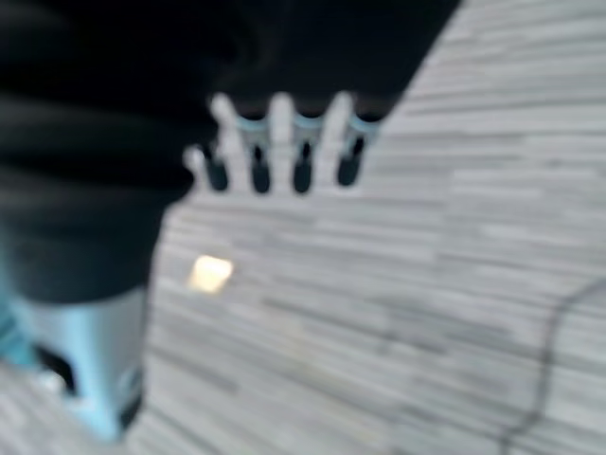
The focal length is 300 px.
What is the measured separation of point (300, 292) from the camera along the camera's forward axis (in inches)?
28.02

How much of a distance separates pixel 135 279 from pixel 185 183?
3.3cm

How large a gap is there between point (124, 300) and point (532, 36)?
3.387ft

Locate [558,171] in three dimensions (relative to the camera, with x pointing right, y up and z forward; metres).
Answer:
(0.510, 0.134, 0.564)

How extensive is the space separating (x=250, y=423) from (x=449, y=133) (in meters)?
0.79

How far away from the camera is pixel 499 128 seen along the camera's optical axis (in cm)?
65.8

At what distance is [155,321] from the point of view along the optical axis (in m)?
0.91

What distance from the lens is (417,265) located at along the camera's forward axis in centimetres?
61.3

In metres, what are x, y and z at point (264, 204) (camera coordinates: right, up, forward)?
(-0.074, 0.116, 0.913)

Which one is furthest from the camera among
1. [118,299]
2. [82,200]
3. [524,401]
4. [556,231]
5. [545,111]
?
[545,111]

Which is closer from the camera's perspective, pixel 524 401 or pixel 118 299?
pixel 118 299

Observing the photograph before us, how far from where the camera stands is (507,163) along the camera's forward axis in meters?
0.62

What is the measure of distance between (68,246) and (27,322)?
0.03 m

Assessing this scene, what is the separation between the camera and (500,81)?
70.8 centimetres

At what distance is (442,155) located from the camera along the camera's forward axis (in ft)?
2.28

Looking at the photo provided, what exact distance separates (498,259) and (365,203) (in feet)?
0.99

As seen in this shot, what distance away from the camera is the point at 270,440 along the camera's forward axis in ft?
1.96

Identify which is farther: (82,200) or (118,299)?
(118,299)

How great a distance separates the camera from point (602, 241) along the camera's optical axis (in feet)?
1.60

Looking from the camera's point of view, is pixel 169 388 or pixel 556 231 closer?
pixel 556 231

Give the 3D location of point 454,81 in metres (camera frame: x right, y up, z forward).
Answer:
(0.429, 0.415, 0.774)

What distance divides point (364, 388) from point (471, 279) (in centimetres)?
28.3

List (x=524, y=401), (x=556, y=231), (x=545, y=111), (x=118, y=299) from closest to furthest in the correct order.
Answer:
(x=118, y=299) → (x=524, y=401) → (x=556, y=231) → (x=545, y=111)
